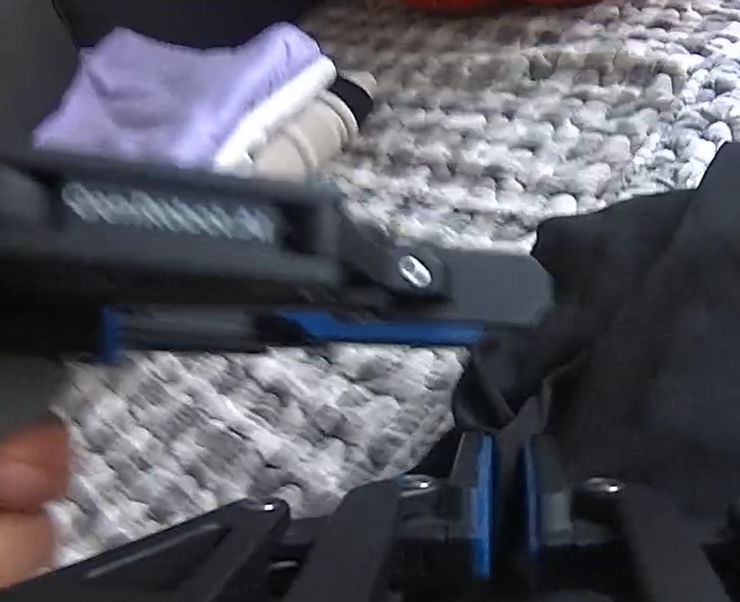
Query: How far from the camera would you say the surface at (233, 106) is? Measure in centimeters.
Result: 35.7 cm
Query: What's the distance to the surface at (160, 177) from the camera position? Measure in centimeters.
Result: 11.1 cm
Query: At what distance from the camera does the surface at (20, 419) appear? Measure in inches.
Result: 5.4 in
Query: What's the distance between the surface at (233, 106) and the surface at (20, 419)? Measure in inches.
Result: 9.9 in
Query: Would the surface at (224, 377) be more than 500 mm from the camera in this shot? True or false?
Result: false
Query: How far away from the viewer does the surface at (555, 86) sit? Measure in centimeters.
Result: 38.4 cm
